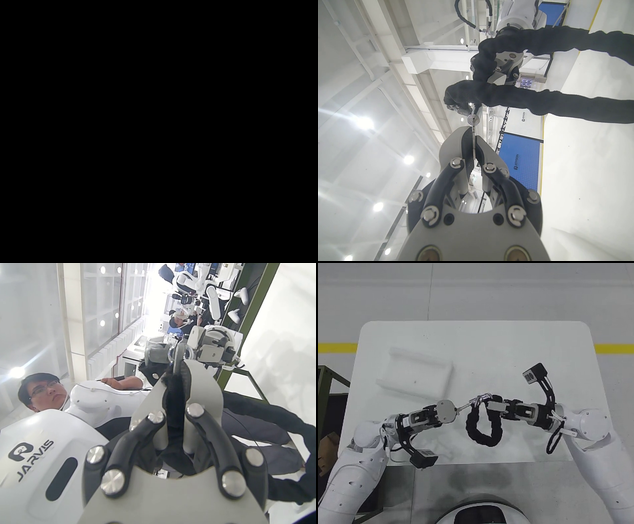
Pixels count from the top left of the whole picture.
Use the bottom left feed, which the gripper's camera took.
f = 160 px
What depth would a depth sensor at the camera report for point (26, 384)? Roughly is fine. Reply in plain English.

Estimated at 30 inches.

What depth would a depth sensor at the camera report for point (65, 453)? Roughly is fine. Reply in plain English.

Estimated at 12 inches.

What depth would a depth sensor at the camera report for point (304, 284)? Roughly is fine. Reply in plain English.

Estimated at 12 inches.

